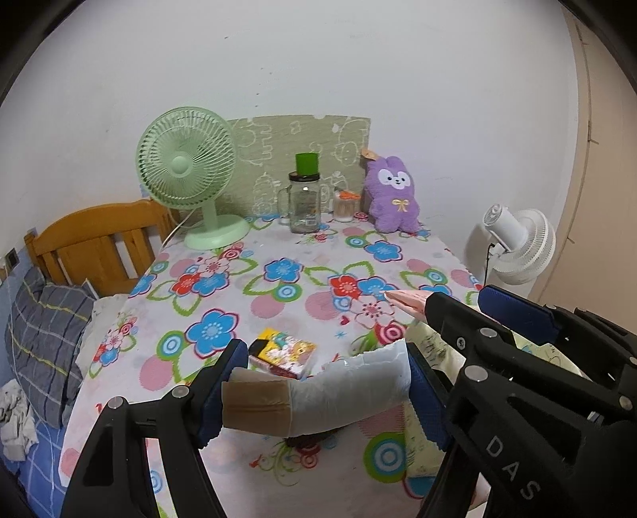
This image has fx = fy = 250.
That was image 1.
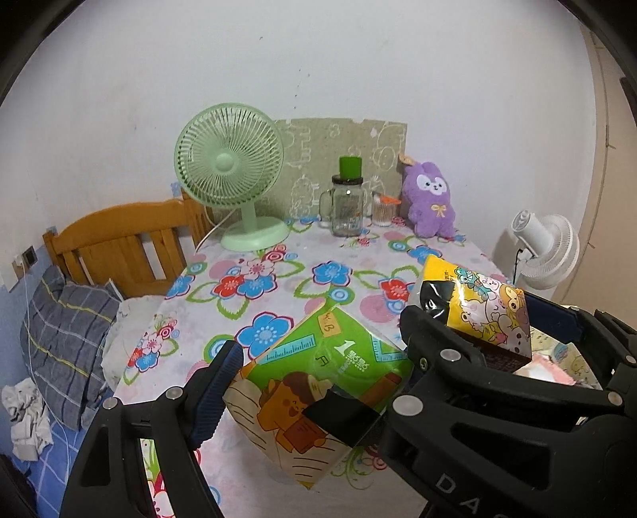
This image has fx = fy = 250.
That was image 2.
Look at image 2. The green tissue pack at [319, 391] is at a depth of 8.5 centimeters.
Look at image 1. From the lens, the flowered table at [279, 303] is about 37.5 centimeters away.
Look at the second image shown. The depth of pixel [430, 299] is 11.2 centimeters.
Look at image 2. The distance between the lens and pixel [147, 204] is 58.0 centimeters.
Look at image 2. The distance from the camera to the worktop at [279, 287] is 42.0 centimeters.
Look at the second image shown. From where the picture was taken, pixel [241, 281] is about 43.4 centimeters away.
